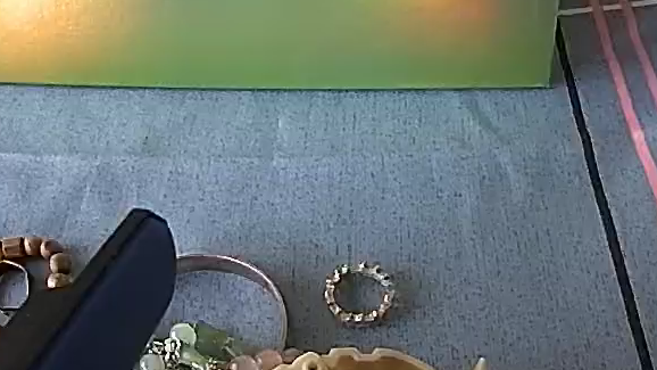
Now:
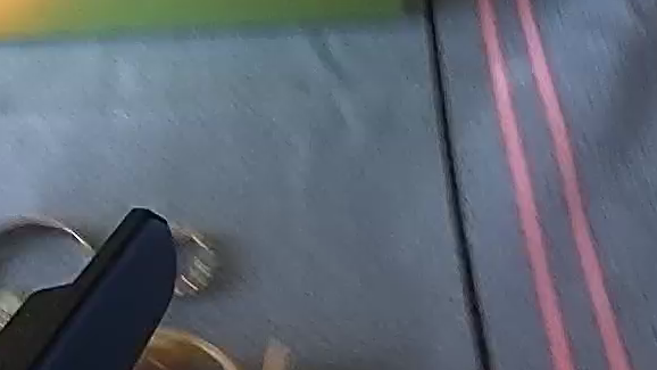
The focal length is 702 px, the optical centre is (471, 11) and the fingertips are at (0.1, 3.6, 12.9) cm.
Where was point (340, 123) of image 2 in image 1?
[501, 174]
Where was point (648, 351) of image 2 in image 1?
out of view
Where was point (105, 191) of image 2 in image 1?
[273, 231]
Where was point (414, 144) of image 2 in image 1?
[570, 193]
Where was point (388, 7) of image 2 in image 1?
[537, 72]
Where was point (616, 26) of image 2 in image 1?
out of view
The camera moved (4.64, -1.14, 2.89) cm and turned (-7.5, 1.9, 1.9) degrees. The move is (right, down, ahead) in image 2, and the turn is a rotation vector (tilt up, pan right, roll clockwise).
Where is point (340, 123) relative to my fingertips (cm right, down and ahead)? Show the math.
Same point in image 1: (501, 174)
Lens distortion: small
With the camera's turn undone = (501, 174) rotated by (7.5, -1.9, -1.9) degrees = (481, 79)
Disparity in x = 481 − 340 = 141 px
Pixels from centre = 481 − 471 = 10 px
Depth = (focal length × move right − pixels from centre × move ahead) ÷ disparity = (702 × 4.64 − 10 × 2.89) ÷ 141 = (3257.28 − 28.9) ÷ 141 = 3228.38 ÷ 141 = 22.9 cm
Right of the camera = (x − centre x) × depth ÷ focal length = (340 − 471) × 22.9 ÷ 702 = -4.3 cm
Down from the camera = (y − centre y) × depth ÷ focal length = (123 − 11) × 22.9 ÷ 702 = 3.7 cm
Offset = (right, down, depth) − fingertips = (-4.3, 3.7, 22.9) − (0.1, 3.6, 12.9) = (-4.4, 0.1, 10.0) cm
Is that point where the fingertips would close? no
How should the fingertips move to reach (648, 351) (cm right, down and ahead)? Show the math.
Same point in image 1: out of view, so can't triangulate
Depth by eye ≈ 16.8 cm
Right of the camera ≈ 4.8 cm
Down from the camera ≈ 9.1 cm
Offset = (right, down, depth) − fingertips = (4.8, 9.1, 16.8) − (0.1, 3.6, 12.9) = (4.7, 5.5, 3.9) cm
Is that point where the fingertips would close? no
